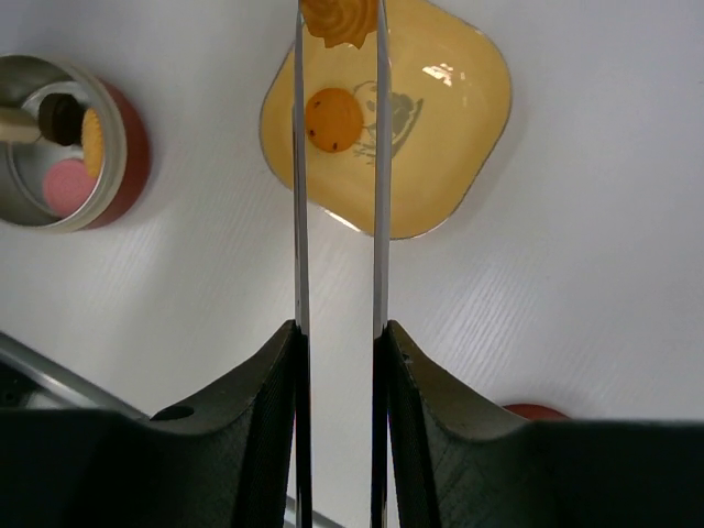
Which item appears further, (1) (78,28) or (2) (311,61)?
(1) (78,28)

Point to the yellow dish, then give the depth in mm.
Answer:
(451, 155), 295 mm

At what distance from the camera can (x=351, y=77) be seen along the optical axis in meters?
0.30

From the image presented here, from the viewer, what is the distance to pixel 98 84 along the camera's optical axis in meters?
0.28

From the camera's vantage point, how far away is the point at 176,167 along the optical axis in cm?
32.0

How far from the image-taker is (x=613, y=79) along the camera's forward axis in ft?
0.96

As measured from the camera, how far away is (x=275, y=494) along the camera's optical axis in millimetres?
83

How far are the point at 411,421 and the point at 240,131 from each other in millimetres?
285

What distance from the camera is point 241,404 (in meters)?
0.08

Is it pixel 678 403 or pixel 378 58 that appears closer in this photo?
pixel 378 58

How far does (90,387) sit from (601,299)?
15.88 inches

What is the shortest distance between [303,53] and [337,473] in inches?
12.33

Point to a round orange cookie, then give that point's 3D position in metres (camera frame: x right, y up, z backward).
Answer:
(332,119), at (-0.013, 0.102, -0.296)

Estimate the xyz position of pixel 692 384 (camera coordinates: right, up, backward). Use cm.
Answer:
(25.0, -8.6, -31.3)

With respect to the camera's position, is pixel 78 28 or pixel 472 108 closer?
pixel 472 108

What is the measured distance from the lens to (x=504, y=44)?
29.4cm

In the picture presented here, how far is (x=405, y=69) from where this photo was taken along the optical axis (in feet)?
0.96

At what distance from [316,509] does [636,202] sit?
33.6 centimetres

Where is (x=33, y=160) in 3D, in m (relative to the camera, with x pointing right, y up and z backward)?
(-0.237, 0.080, -0.317)
